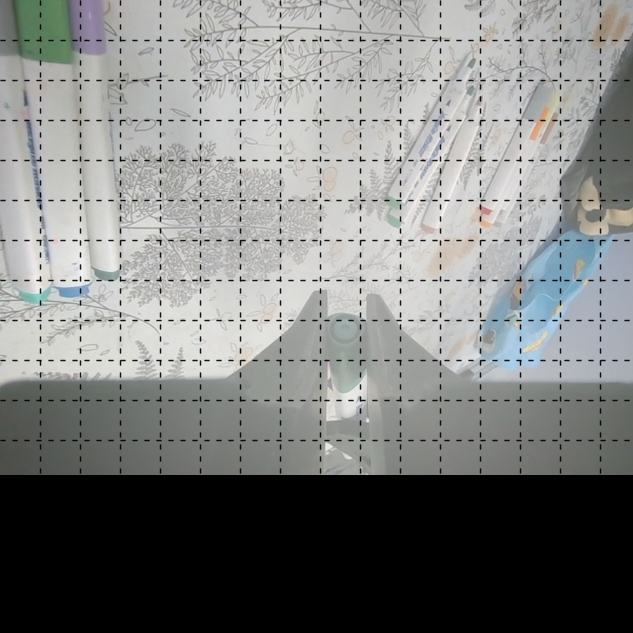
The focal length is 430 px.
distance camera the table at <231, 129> approximately 20 cm
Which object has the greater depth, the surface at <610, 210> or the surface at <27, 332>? the surface at <610, 210>
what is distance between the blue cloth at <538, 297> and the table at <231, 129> approximately 52 cm
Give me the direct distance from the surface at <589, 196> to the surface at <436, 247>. approximately 28 cm
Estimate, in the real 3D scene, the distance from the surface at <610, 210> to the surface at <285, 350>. approximately 58 cm
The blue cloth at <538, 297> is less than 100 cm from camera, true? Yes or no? yes
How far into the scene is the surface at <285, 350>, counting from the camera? approximately 9 cm
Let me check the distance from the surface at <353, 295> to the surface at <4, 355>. approximately 22 cm
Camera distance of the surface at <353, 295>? approximately 34 cm
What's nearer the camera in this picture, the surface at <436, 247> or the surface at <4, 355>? the surface at <4, 355>
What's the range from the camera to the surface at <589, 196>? approximately 51 cm
